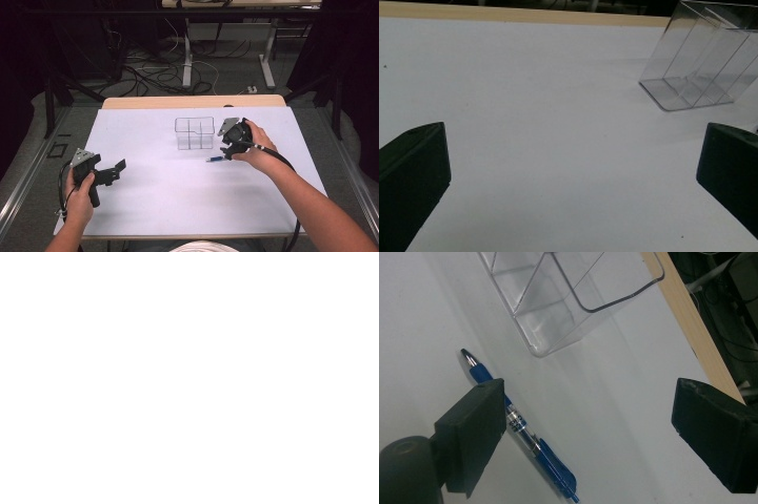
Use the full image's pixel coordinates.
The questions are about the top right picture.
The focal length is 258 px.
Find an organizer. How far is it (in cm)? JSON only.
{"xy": [708, 58], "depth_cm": 26.1}
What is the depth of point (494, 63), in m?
0.304
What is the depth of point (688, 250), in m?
0.190
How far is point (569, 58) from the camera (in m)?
0.344
